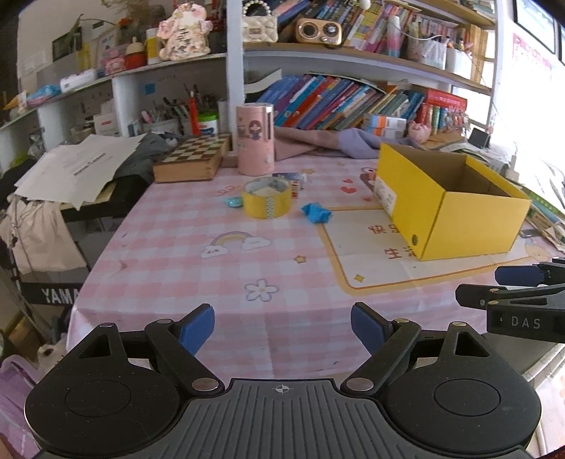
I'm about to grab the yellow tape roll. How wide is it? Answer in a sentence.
Side to side, the width of the yellow tape roll is about 8 cm.
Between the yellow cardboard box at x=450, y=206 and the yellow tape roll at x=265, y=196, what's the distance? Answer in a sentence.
The yellow cardboard box at x=450, y=206 and the yellow tape roll at x=265, y=196 sit about 28 cm from each other.
